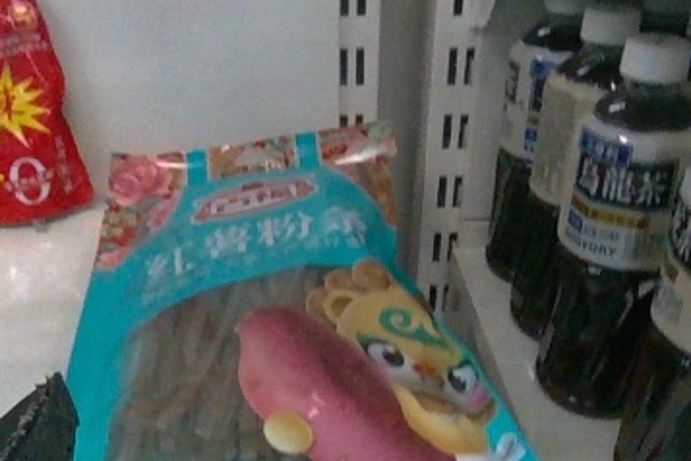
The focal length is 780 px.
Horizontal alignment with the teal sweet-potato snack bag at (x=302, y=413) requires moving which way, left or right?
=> left
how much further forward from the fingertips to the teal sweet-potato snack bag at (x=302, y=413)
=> 15.4 cm
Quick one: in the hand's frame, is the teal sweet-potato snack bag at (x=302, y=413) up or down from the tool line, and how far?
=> down: 14.5 cm
